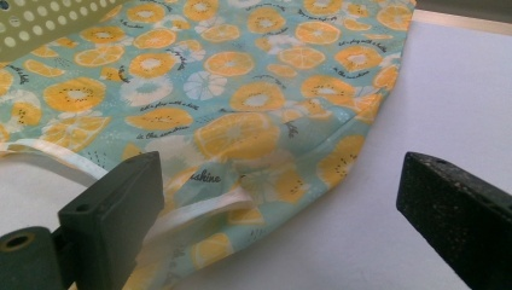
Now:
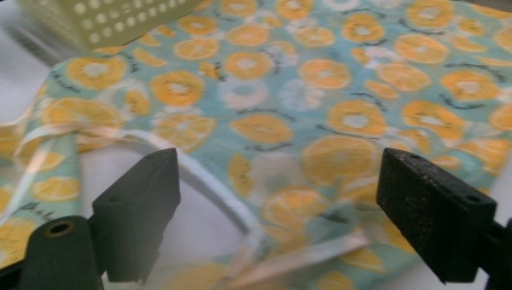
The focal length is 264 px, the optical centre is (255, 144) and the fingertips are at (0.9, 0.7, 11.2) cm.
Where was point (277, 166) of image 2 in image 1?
[169, 148]
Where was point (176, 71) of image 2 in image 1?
[76, 79]
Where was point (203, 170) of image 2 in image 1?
[94, 166]
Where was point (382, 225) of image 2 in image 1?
[273, 186]
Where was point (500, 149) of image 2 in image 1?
[372, 100]
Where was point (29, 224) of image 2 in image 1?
out of view
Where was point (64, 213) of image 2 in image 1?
out of view
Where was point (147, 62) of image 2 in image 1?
[41, 72]
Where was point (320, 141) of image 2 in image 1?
[216, 120]
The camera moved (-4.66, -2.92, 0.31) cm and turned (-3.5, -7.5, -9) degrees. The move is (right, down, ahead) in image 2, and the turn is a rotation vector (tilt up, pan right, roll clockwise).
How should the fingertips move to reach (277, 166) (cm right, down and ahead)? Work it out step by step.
Same point in image 1: (169, 148)
Lens distortion: small
Without the rotation = (169, 148) rotated by (3.5, 7.5, 9) degrees = (207, 122)
Parallax in x = 207 − 277 = -70 px
Pixels from centre = 207 − 255 = -48 px
Depth = (focal length × move right − pixels from centre × move ahead) / parallax = (264 × (-4.66) − (-48) × 0.31) / (-70) = (-1230.24 − (-14.88)) / (-70) = -1215.36 / (-70) = 17.4 cm
Right of the camera = (x − centre x) × depth / focal length = (277 − 255) × 17.4 / 264 = 1.4 cm
Down from the camera = (y − centre y) × depth / focal length = (166 − 144) × 17.4 / 264 = 1.4 cm
From the fingertips = (right, down, depth) − fingertips = (1.4, 1.4, 17.4) − (0.9, 0.7, 11.2) = (0.5, 0.7, 6.2) cm
Between the fingers? no
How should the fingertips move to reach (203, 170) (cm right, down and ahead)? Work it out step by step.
Same point in image 1: (94, 166)
Lens distortion: small
Without the rotation = (94, 166) rotated by (3.5, 7.5, 9) degrees = (138, 128)
Parallax in x = 138 − 203 = -65 px
Pixels from centre = 138 − 255 = -117 px
Depth = (focal length × move right − pixels from centre × move ahead) / parallax = (264 × (-4.66) − (-117) × 0.31) / (-65) = (-1230.24 − (-36.27)) / (-65) = -1193.97 / (-65) = 18.4 cm
Right of the camera = (x − centre x) × depth / focal length = (203 − 255) × 18.4 / 264 = -3.6 cm
Down from the camera = (y − centre y) × depth / focal length = (170 − 144) × 18.4 / 264 = 1.8 cm
From the fingertips = (right, down, depth) − fingertips = (-3.6, 1.8, 18.4) − (0.9, 0.7, 11.2) = (-4.5, 1.1, 7.2) cm
Between the fingers? no
